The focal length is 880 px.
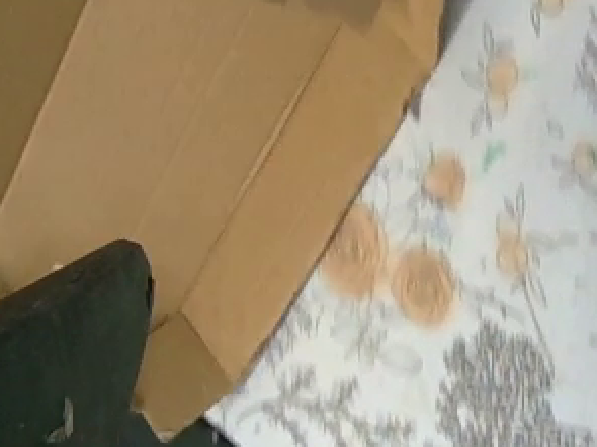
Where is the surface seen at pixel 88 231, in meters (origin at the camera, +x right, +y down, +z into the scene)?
(-0.083, 0.002, 0.366)

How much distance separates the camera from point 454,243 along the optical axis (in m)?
0.303

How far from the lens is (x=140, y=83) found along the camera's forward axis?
327 millimetres

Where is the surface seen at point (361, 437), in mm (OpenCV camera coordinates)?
(26, 82, 346)

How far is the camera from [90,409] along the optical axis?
4.97 inches

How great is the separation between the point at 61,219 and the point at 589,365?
21.1cm

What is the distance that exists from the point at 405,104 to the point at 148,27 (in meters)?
0.095

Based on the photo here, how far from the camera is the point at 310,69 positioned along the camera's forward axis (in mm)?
339

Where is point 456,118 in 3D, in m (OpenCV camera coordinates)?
(0.055, -0.037, 0.298)

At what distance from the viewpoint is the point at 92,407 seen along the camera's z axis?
12.7 cm

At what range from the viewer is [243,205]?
14.76 inches

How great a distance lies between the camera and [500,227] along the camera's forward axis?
28.6 cm

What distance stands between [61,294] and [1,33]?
0.681ft

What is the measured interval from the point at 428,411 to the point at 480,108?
11.0cm

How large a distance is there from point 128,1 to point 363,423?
179 millimetres

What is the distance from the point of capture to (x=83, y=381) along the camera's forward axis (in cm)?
12.4

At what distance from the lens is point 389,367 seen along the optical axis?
13.07 inches
